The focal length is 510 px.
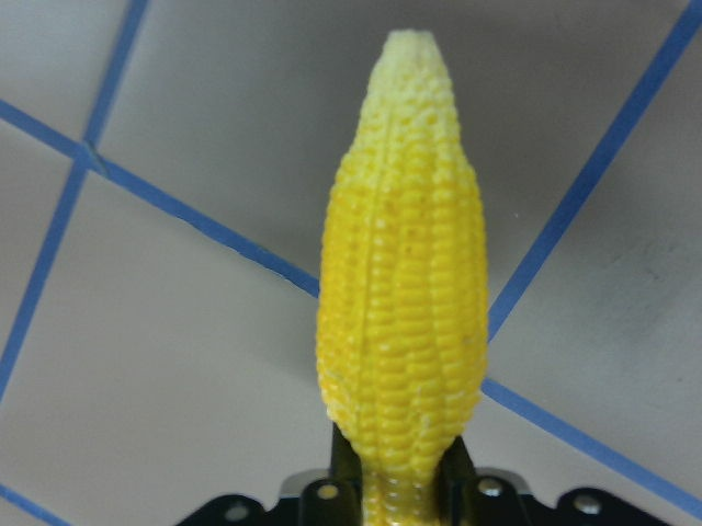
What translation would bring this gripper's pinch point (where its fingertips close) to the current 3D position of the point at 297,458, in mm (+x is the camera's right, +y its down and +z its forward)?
(-45, 54, 132)

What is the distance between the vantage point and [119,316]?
11.49 inches

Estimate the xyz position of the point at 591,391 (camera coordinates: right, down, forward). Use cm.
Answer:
(12.3, 6.6, 26.3)

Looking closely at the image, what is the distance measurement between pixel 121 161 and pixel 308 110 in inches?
4.18

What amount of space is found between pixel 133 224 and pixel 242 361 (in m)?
0.10

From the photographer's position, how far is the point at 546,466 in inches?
10.79

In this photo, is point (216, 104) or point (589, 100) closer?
point (589, 100)

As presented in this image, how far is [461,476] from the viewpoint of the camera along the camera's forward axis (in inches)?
5.01

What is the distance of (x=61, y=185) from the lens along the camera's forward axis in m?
0.28

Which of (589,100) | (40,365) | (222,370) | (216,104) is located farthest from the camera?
(40,365)

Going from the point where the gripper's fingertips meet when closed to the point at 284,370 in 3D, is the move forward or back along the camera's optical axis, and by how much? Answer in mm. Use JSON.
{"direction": "forward", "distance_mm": 122}

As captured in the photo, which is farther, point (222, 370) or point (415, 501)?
point (222, 370)

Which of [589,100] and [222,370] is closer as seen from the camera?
[589,100]

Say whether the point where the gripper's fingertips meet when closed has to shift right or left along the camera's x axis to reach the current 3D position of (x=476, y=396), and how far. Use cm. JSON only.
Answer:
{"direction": "right", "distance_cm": 1.9}

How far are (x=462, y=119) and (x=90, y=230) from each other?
8.22 inches

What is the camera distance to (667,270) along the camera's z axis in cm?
24.4

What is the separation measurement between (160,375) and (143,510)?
0.10 meters

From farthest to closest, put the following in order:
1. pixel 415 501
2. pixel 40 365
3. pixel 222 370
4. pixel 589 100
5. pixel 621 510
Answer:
pixel 40 365
pixel 222 370
pixel 589 100
pixel 415 501
pixel 621 510

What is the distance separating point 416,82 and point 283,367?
196 mm

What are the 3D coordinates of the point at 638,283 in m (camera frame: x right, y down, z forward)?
(0.139, 0.009, 0.248)

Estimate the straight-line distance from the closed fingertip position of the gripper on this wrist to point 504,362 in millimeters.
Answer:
125

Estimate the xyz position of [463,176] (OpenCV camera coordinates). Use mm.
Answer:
(27, -22, 125)

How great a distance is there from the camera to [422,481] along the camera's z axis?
0.385 feet

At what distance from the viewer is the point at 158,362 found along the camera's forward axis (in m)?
0.29

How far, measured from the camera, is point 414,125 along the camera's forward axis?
0.12m

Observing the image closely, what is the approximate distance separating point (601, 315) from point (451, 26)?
6.21 inches

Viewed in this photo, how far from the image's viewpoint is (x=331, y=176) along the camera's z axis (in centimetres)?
25.7
